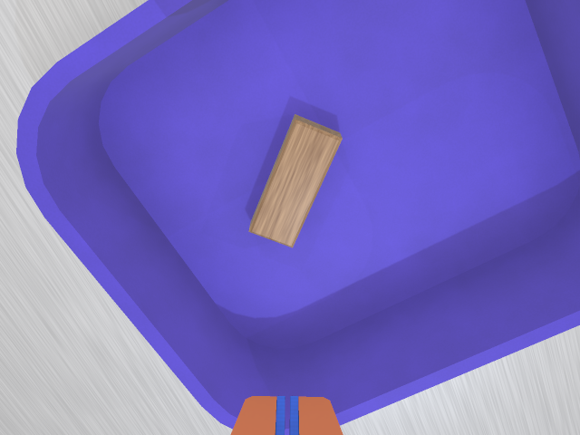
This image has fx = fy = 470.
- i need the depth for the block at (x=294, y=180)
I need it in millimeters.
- Depth: 236 mm.
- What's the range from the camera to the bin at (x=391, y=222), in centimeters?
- Looks like 26.2 cm.
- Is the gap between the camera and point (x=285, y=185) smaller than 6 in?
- No.
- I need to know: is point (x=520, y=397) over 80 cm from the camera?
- No.
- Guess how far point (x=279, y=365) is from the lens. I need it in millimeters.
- About 280 mm from the camera.
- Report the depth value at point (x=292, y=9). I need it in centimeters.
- Its depth is about 22.1 cm.
